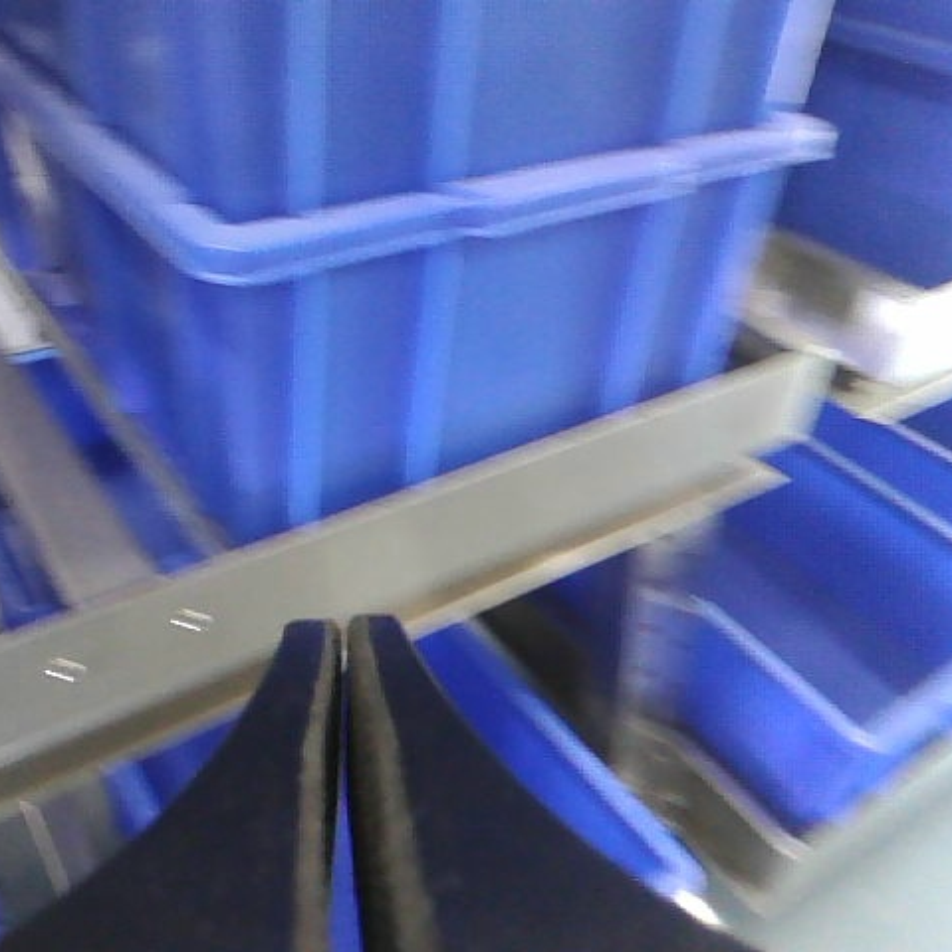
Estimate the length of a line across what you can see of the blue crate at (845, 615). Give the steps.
Physical span ~ 34.8 cm
Opposite edges: (718, 758), (935, 516)
Span in the image = sqrt((935 - 718)**2 + (758 - 516)**2) = 325 px
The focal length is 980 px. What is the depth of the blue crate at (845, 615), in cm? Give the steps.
Depth = focal length * physical span / span in the image = 980 * 34.8 / 325 = 104.9 cm
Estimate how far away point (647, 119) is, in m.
0.48
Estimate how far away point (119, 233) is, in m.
0.50
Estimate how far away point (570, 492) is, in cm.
56.8
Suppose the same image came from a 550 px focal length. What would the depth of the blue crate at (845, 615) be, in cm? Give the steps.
Depth = focal length * physical span / span in the image = 550 * 34.8 / 325 = 58.9 cm
